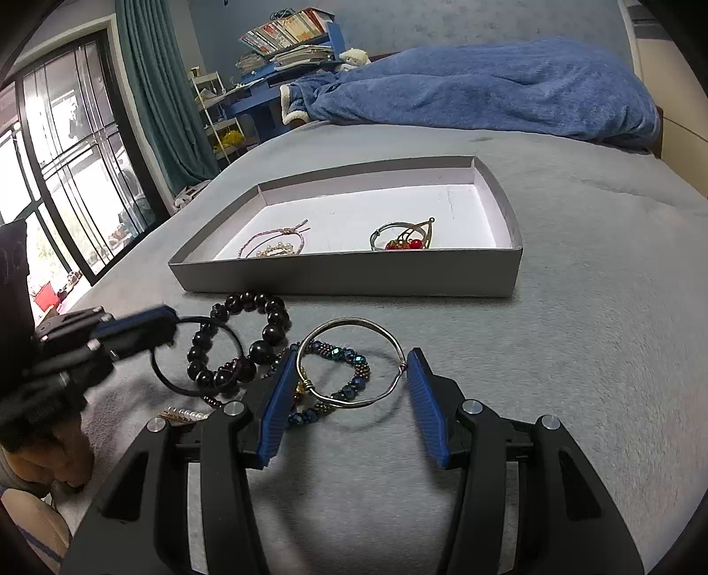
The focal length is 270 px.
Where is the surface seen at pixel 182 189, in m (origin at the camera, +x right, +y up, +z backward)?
(-1.245, 0.744, -1.630)

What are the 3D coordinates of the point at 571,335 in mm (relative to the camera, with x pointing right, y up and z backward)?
(129, -26, -119)

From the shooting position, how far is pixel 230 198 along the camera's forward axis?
0.454 metres

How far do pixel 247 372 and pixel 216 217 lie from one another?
8.72 inches

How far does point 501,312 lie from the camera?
0.482ft

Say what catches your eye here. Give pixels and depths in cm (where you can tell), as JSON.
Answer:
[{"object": "blue blanket", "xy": [487, 93], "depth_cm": 59.2}, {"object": "silver bangle", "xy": [350, 363]}, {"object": "thin black ring", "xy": [195, 354]}, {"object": "dark bead bracelet", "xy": [266, 336]}, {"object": "pearl pin", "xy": [186, 415], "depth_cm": 13.2}, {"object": "pink cord bracelet", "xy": [283, 237]}]

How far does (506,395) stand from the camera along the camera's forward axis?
0.357 feet

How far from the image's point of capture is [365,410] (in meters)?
0.123

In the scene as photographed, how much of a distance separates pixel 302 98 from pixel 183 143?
1279 mm

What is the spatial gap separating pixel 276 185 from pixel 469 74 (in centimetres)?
80.3

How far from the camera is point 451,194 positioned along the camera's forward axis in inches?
10.45

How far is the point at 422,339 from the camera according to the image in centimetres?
14.7

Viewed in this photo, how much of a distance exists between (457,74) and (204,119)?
1.885 metres

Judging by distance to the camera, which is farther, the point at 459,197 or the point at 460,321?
the point at 459,197

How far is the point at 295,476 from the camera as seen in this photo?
0.102m

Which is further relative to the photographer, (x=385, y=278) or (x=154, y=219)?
(x=154, y=219)

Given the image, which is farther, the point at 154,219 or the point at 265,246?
the point at 154,219

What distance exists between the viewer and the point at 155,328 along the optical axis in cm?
11.5
